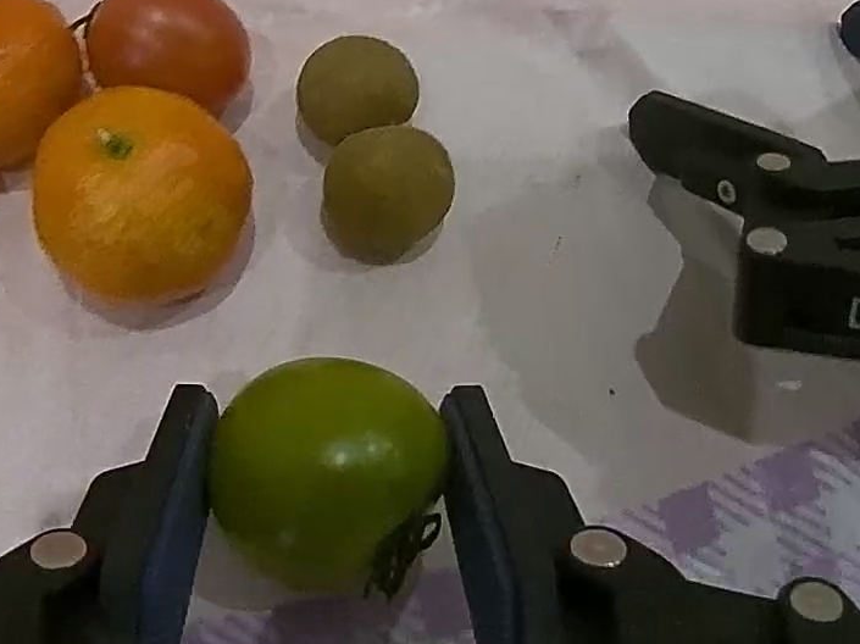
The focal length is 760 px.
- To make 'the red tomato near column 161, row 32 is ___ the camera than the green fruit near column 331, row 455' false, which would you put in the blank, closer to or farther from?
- closer to
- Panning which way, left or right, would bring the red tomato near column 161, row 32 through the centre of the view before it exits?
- left
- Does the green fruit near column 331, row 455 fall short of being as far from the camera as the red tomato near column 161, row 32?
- yes
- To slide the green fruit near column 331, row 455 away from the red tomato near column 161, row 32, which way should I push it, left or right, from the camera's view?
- right
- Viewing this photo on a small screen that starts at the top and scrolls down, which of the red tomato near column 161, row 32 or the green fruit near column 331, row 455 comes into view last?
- the green fruit
